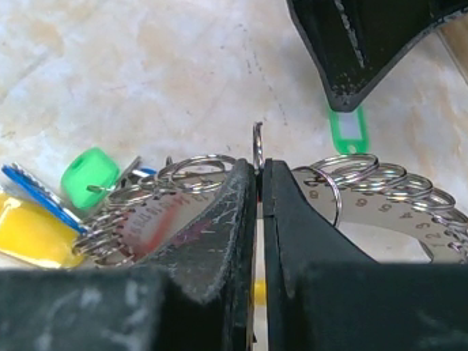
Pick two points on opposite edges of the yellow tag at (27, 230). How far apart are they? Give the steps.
Real size ≈ 2.1 cm
Opposite edges: (17, 257), (37, 206)
Size in the image = √((37 − 17)² + (257 − 206)²) = 55 px
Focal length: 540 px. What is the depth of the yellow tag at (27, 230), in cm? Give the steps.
Distance = focal length × real size ÷ size in the image = 540 × 2.1 ÷ 55 = 20.6 cm
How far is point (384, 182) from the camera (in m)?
0.153
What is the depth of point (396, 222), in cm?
15.8
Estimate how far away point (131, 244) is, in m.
0.185
